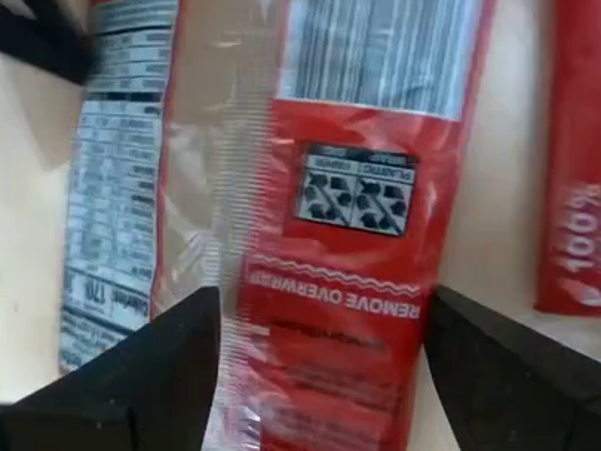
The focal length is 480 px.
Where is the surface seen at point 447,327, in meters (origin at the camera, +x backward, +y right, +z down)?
(-0.093, 0.028, 0.019)

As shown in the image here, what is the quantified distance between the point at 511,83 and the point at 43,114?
0.405 ft

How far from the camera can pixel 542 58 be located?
0.093 m

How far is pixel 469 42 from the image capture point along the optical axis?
88 mm

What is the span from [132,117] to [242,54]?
0.034m

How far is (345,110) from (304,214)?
22mm

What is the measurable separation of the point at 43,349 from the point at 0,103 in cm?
7.6

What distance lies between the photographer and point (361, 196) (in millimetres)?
93

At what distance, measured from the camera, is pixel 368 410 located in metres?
0.097

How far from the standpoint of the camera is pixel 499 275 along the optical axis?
98 millimetres

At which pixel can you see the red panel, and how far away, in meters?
(346, 252), 0.095 meters

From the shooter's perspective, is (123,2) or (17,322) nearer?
(123,2)

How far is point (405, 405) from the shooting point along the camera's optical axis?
0.097 m

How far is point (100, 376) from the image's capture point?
6.3cm

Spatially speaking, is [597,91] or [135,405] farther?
[597,91]

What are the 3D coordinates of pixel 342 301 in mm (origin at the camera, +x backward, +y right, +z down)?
(-96, 8, 15)

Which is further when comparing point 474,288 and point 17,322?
point 17,322

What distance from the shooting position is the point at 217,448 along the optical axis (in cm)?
10.8
